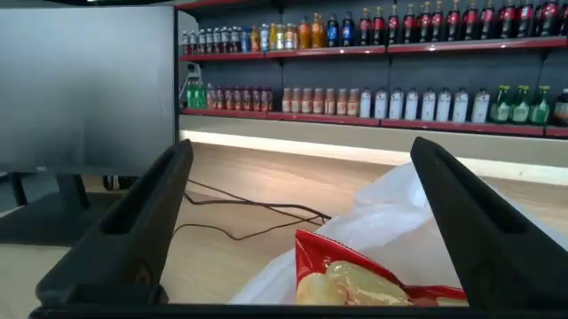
What's the distance between point (78, 268) and point (508, 269)? (in feet)
=> roughly 0.3 ft
What's the distance between point (369, 97) and point (392, 21)? (in feet)
=> roughly 1.2 ft
Give the depth of point (235, 94) relative to the camera. (in feet)
=> roughly 5.6 ft
How far off is point (392, 21) from whoever took this picture? (in feet)
=> roughly 4.6 ft
